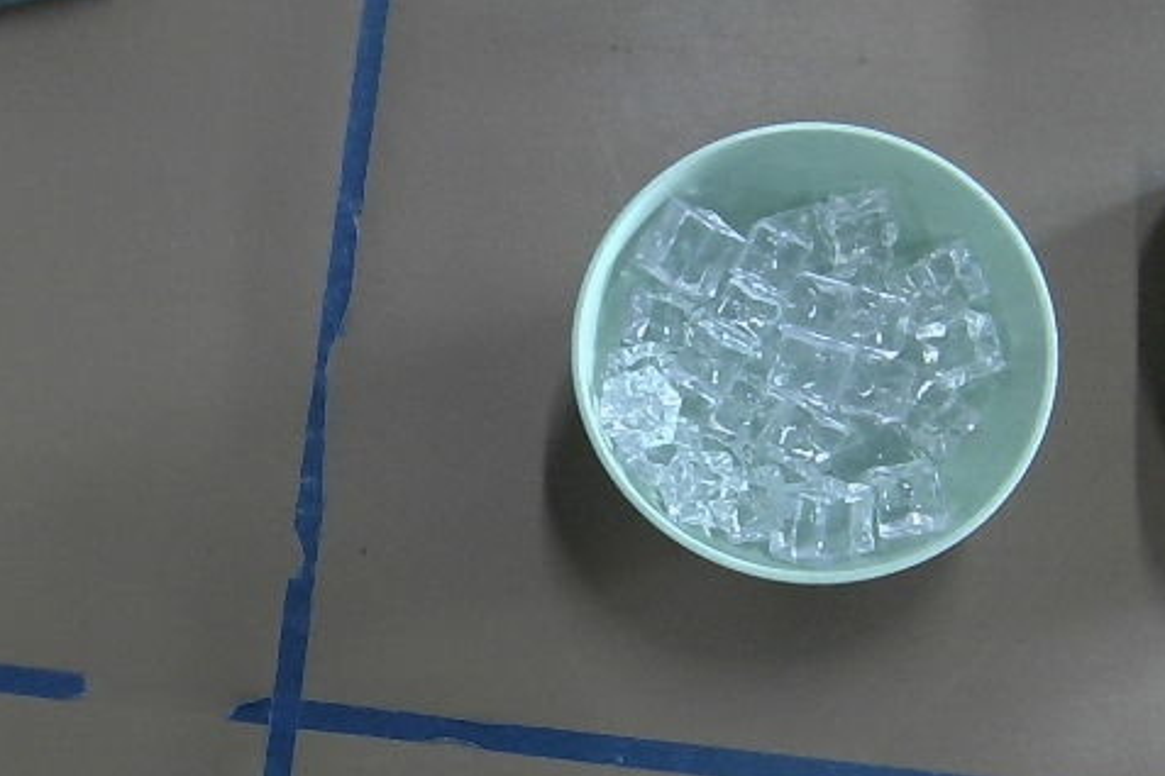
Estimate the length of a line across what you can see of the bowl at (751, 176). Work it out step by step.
Actual size ≈ 13.7 cm
Edges: (572, 352), (1056, 352)
Apparent size = 1056 - 572 = 484 px
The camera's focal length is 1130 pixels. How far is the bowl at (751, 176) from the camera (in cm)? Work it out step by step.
Distance = focal length × actual size / apparent size = 1130 × 13.7 / 484 = 32.0 cm
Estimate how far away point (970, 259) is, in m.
0.34
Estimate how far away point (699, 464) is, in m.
0.34
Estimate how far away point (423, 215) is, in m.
0.40
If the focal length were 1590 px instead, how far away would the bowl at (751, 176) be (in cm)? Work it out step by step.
Distance = focal length × actual size / apparent size = 1590 × 13.7 / 484 = 45.0 cm
